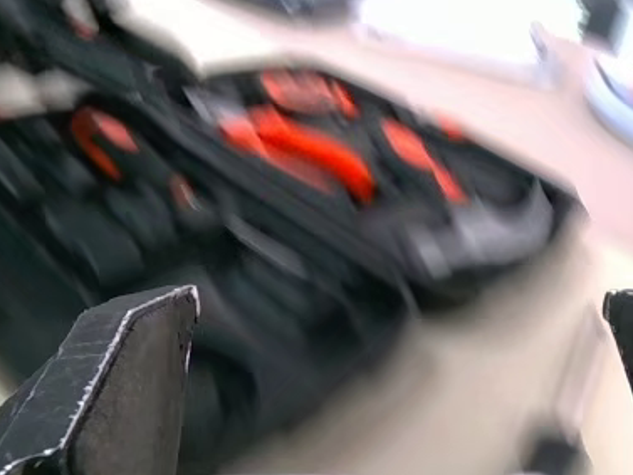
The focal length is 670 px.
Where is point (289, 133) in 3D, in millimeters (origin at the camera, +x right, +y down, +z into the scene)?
(-14, -56, 367)

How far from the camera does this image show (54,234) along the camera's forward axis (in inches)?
11.43

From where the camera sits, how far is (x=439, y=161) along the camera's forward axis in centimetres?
38.2

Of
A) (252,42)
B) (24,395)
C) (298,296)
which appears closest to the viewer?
(24,395)

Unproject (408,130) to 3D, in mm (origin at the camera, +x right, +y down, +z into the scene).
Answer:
(57, -66, 409)

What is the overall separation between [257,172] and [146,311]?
0.254 metres

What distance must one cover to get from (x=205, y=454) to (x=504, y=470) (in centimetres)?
10.6

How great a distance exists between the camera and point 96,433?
0.066m

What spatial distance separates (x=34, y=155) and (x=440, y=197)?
0.684ft

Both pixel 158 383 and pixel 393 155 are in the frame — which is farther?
pixel 393 155

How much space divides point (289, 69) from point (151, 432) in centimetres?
40.6

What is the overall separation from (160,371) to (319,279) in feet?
0.659

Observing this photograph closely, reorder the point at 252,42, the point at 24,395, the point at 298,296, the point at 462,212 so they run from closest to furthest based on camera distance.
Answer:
the point at 24,395 → the point at 298,296 → the point at 462,212 → the point at 252,42

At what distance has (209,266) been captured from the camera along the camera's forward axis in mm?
285

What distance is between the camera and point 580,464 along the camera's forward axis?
0.224 m

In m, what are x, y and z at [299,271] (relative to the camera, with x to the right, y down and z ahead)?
(-0.007, 0.015, 0.289)

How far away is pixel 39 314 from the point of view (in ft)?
0.813

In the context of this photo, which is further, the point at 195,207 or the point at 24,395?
the point at 195,207

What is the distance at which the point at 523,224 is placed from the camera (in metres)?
0.336

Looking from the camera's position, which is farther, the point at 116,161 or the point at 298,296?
the point at 116,161

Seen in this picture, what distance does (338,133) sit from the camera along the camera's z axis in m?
0.399

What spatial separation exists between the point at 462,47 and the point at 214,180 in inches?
13.84

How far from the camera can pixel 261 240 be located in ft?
0.998
